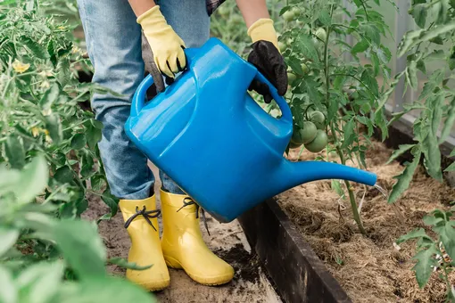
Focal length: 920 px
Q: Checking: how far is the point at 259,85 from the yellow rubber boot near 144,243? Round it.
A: 0.6 m
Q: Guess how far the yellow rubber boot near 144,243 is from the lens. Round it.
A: 2.5 m
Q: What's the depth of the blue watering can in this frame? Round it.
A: 2.1 m
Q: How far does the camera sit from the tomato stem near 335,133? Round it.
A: 2.5 m
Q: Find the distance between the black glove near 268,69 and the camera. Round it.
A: 2.3 m
